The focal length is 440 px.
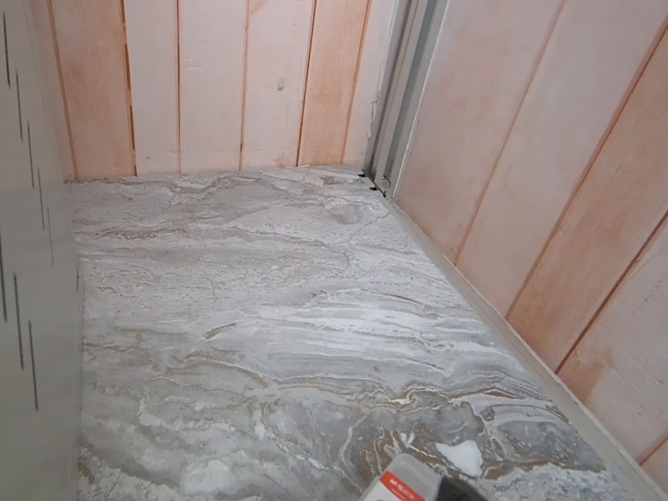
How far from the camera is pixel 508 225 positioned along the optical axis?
42.0cm

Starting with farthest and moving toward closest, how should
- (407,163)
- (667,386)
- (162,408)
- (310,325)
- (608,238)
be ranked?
1. (407,163)
2. (608,238)
3. (667,386)
4. (310,325)
5. (162,408)

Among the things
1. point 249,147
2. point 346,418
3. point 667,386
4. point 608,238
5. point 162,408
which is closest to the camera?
point 162,408

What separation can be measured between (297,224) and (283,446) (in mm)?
204

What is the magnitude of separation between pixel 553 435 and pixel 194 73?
0.394 m

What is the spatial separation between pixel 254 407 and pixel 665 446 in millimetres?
245

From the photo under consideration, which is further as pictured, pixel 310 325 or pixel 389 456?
pixel 310 325

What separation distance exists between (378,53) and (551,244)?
0.250 meters

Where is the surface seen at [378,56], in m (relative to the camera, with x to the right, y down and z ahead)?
(0.039, -0.193, 0.502)

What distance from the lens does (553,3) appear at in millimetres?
372

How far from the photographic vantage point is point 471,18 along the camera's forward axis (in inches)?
17.30

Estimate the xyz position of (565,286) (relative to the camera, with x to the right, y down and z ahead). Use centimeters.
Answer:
(15.6, 2.5, 37.6)

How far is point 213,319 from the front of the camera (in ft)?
0.928

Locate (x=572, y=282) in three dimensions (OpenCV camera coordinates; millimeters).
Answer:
(159, 22, 372)

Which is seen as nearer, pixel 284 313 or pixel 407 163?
pixel 284 313

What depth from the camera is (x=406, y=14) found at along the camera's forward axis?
46.9cm

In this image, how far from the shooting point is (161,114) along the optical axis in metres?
0.434

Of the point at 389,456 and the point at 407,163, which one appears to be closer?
the point at 389,456

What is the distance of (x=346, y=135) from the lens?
53.3 centimetres

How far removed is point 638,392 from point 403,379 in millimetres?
152

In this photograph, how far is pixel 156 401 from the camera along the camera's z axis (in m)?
0.226

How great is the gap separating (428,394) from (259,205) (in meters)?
0.214

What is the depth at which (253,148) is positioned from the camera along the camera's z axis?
49.4 centimetres
